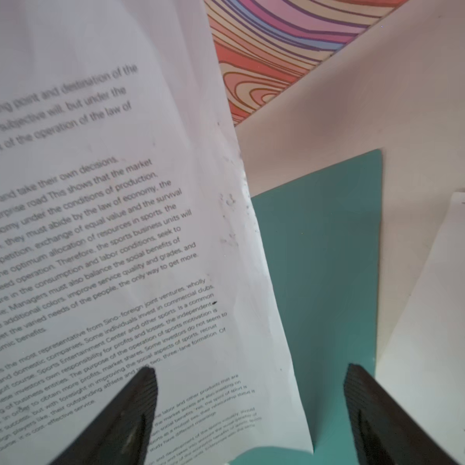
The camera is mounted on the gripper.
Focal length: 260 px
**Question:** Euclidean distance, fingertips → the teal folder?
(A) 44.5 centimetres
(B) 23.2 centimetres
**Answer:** (B) 23.2 centimetres

